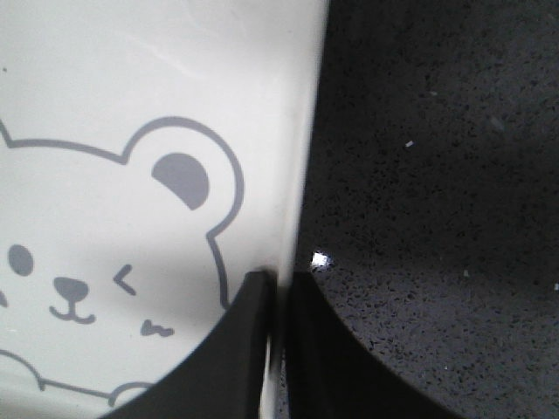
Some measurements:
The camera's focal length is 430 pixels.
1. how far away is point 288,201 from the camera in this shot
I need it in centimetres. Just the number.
12.6
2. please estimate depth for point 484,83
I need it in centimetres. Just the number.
18.6
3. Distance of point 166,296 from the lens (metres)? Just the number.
0.132
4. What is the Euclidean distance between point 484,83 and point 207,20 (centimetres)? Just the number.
12.9
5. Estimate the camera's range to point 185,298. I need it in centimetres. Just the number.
13.1
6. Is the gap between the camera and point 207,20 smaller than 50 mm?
no
